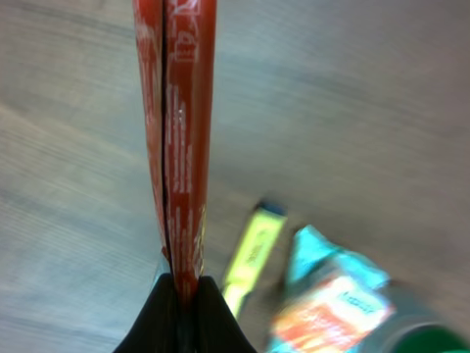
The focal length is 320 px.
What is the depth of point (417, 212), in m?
0.272
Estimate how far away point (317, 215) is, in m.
0.275
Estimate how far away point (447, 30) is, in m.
0.240
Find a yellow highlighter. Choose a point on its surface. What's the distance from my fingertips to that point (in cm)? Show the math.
Where the fingertips would meet: pixel (190, 292), depth ≈ 9.5 cm
Yellow highlighter: pixel (264, 226), depth ≈ 26.8 cm
Forward = object depth - fingertip depth = 26.8 - 9.5 = 17.3 cm
Right of the fingertips ≈ 6.2 cm
Down from the fingertips ≈ 0.9 cm
Distance = sqrt(forward^2 + right^2 + down^2) = sqrt(17.3^2 + 6.2^2 + 0.9^2) = 18.4 cm
